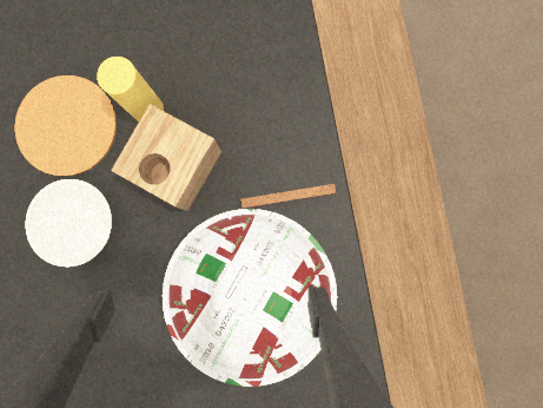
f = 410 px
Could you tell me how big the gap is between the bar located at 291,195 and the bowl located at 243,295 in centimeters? 2.3
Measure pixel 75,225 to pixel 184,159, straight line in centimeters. 14.1
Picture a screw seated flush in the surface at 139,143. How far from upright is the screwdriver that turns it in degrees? 0
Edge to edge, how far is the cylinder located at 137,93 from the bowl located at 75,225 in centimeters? 7.8
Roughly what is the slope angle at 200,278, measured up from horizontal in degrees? 44
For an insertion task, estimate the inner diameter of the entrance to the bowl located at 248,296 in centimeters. 14.0
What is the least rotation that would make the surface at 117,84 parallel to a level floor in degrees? 0
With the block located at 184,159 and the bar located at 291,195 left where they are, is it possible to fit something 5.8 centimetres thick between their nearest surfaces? No
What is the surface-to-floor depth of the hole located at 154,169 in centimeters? 3.6
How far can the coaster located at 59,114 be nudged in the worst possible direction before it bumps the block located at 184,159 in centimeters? 3.5
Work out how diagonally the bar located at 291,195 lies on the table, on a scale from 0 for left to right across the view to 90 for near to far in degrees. 9
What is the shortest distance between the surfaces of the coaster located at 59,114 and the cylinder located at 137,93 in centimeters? 1.8
